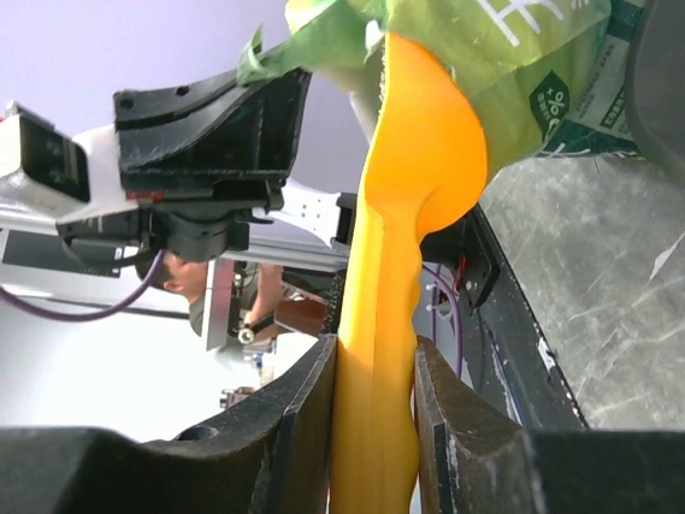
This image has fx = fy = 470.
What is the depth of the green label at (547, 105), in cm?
21.5
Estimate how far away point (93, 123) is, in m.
0.690
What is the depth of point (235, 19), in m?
0.638
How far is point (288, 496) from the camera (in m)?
0.074
